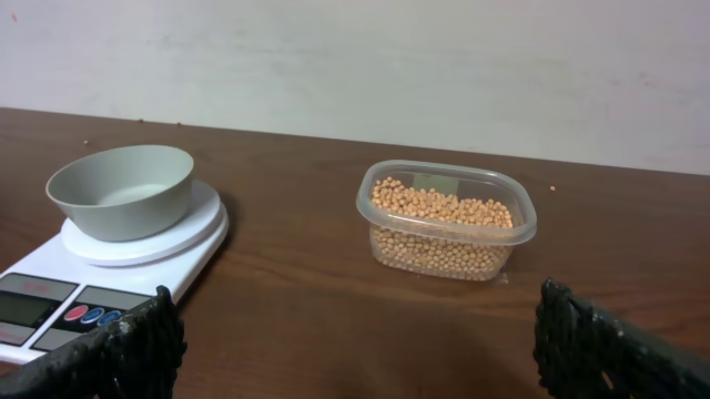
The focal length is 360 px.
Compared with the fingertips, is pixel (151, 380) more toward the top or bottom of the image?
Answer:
bottom
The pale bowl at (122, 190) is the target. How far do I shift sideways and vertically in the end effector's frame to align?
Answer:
24.0 cm left, 7.6 cm down
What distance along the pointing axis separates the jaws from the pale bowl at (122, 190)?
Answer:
about 26.7 cm
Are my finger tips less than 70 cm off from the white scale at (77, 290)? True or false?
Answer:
true
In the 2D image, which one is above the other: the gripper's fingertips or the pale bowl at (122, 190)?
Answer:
the pale bowl at (122, 190)
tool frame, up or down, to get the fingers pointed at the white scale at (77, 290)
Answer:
down
